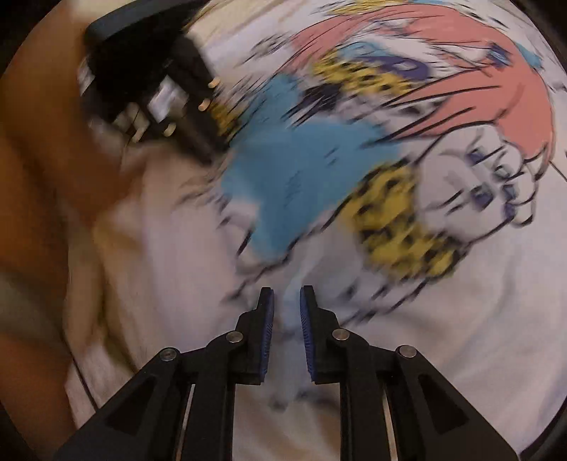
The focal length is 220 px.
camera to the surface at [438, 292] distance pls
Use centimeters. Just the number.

8.0

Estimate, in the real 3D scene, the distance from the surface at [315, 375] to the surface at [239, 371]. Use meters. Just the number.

0.026

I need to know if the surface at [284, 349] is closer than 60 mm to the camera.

No

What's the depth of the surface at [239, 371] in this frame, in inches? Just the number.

2.5

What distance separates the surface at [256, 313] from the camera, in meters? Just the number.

0.092

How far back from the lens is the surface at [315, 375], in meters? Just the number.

0.063

